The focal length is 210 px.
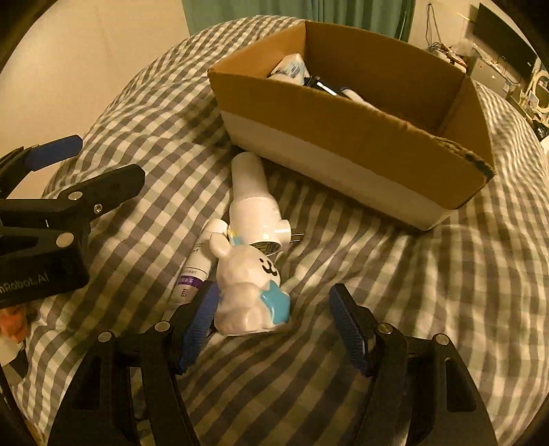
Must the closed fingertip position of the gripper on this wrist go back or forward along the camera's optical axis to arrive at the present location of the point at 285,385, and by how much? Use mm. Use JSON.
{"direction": "back", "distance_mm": 47}

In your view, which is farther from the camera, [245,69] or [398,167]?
[245,69]

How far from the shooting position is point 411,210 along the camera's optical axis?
0.138 metres

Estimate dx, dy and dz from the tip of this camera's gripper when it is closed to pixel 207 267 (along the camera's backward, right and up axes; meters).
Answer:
(-0.011, -0.048, 0.011)

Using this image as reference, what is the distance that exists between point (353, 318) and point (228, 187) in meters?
0.161

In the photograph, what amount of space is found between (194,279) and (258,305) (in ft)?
0.160

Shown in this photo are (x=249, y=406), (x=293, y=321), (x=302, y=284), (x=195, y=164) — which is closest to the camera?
(x=249, y=406)

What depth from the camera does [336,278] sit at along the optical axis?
0.149 m

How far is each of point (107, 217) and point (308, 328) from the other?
0.160 m

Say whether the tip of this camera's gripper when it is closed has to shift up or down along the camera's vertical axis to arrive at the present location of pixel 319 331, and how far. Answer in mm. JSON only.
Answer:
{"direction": "down", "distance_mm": 20}

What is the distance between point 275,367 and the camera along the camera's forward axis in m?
0.096

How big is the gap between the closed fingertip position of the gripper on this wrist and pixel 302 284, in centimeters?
3.2

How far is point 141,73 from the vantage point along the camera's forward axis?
25.6cm

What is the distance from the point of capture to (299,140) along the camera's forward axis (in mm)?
144

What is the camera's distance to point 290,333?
0.121 metres

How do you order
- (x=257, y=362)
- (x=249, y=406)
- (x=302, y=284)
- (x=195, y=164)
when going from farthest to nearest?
(x=195, y=164)
(x=302, y=284)
(x=257, y=362)
(x=249, y=406)

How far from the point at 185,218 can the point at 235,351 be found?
0.356 ft

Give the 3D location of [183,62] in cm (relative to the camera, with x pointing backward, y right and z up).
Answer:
(-20.9, -13.0, 23.9)

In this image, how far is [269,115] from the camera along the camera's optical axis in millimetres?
137

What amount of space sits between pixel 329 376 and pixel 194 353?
0.062 metres

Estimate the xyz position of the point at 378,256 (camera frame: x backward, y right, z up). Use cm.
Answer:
(-15.4, 8.4, -2.1)

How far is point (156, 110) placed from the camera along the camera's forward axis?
168mm

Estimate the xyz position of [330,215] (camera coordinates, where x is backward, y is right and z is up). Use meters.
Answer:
(-0.180, 0.049, 0.013)

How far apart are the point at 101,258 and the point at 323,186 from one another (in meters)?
0.197

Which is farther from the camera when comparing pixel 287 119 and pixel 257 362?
pixel 287 119

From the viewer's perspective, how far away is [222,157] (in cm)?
20.3

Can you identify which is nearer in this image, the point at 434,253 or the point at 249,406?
the point at 249,406
